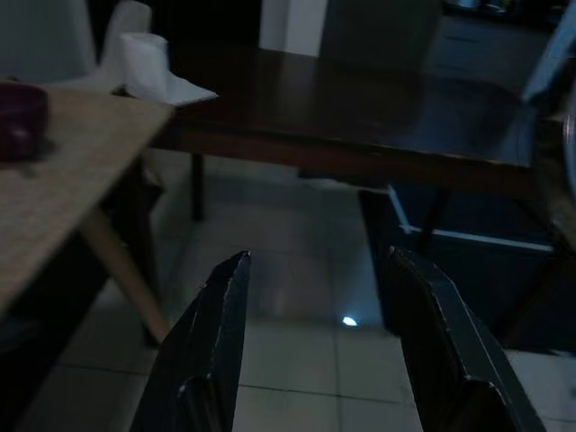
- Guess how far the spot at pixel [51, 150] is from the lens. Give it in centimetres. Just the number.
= 42.7
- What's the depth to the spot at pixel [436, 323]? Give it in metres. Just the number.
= 0.074
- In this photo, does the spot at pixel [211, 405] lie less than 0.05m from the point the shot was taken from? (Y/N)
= N.
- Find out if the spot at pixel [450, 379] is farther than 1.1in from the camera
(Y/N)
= Y.
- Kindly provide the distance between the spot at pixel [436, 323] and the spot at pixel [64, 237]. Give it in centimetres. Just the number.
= 32.8
